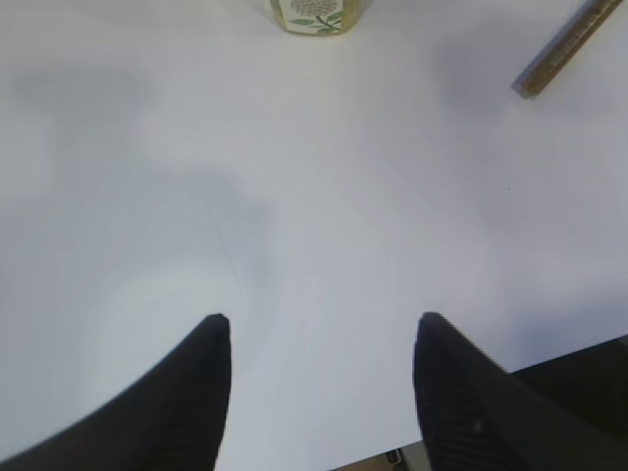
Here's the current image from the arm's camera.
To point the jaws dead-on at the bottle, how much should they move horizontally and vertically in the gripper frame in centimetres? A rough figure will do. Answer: 1cm left; 8cm up
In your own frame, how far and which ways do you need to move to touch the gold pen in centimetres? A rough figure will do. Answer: 17cm right; 6cm up; 25cm forward
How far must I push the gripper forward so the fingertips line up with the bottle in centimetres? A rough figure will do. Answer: About 24cm
